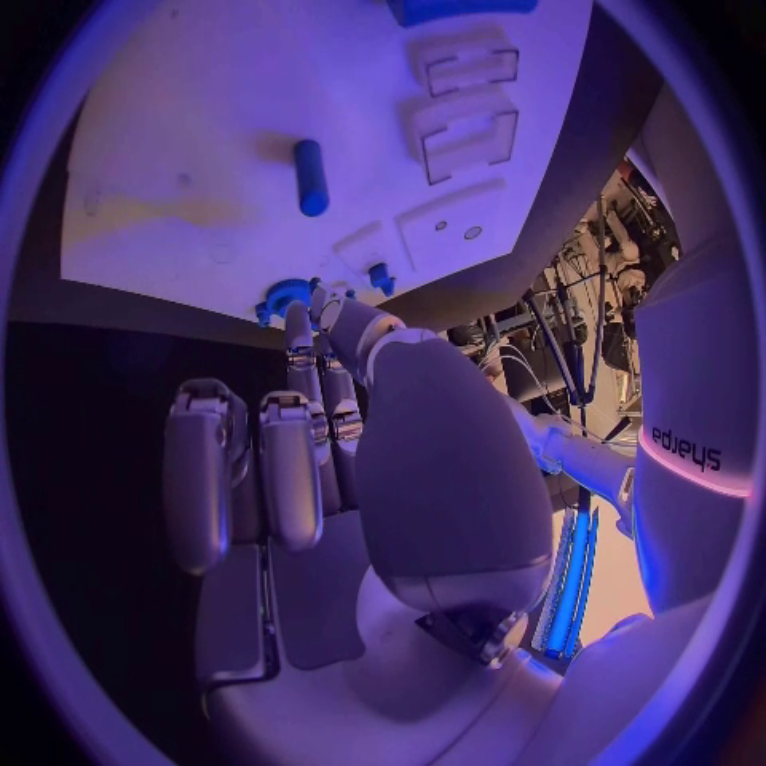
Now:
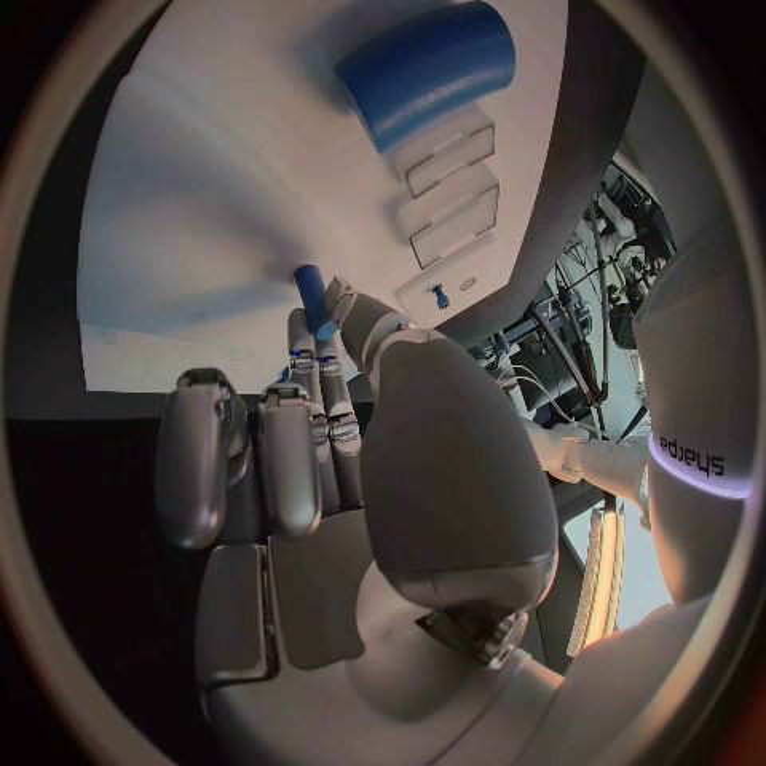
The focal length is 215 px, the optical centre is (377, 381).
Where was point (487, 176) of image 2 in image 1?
[507, 102]
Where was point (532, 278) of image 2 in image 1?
[534, 256]
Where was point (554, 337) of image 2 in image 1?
[548, 331]
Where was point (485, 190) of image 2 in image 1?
[504, 112]
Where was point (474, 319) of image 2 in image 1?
[472, 287]
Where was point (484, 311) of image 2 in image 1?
[483, 280]
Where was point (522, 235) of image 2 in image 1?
[532, 197]
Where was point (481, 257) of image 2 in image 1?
[489, 205]
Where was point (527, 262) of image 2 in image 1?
[533, 234]
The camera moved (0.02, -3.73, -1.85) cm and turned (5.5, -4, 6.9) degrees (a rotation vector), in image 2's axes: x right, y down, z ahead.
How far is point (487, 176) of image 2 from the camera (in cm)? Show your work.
Same point in image 1: (507, 102)
Lens distortion: too large to triangulate
Depth ~ 9.8 cm
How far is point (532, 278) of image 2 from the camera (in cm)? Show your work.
Same point in image 1: (534, 256)
Lens distortion: too large to triangulate
Depth ~ 33.9 cm
